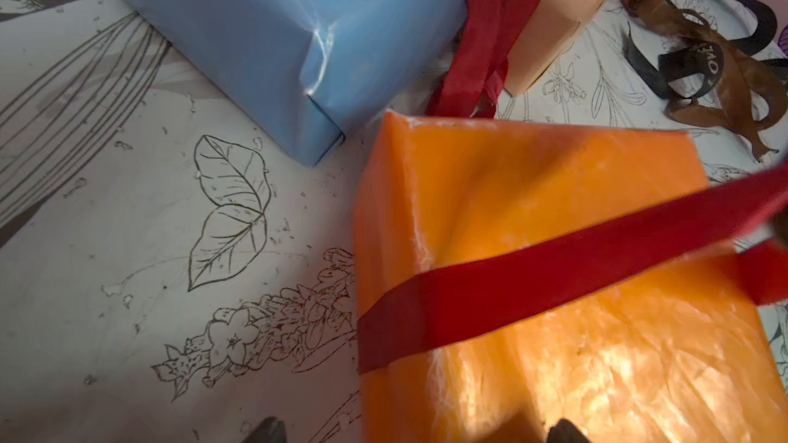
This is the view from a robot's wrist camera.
Should the robot move its gripper left or right to get away from the bare orange gift box at pixel (650, 362)? Answer: left
To be placed on the brown ribbon at pixel (744, 75), does the bare orange gift box at pixel (650, 362) have to go down or up in the frame? Answer: up
Should the brown ribbon at pixel (744, 75) be moved right in order to line up with the stationary gripper? Answer yes or no. Answer: no
In terms of distance from the camera, is the brown ribbon at pixel (744, 75) closer or farther than the bare orange gift box at pixel (650, 362)? Answer: farther
